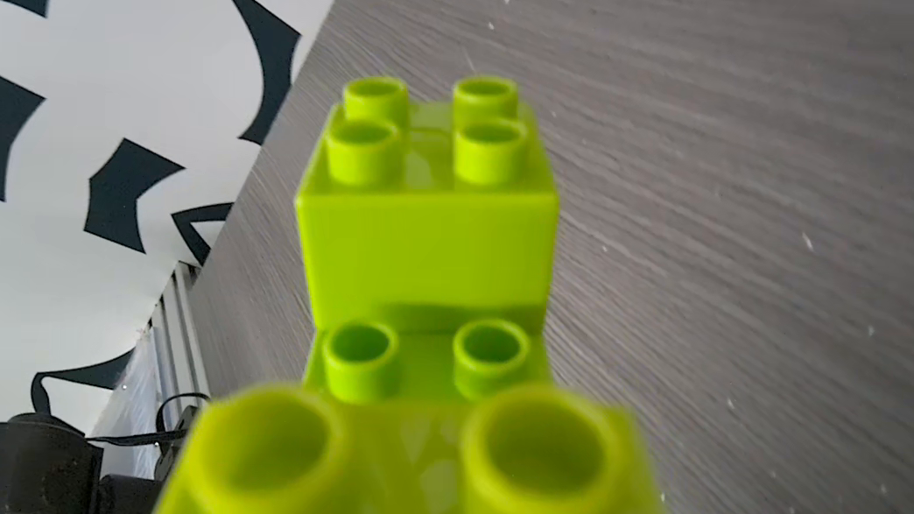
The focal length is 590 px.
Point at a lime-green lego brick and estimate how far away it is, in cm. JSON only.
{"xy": [425, 251], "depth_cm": 7.8}
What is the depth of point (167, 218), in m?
0.62
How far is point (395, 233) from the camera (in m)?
0.08
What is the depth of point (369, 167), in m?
0.08
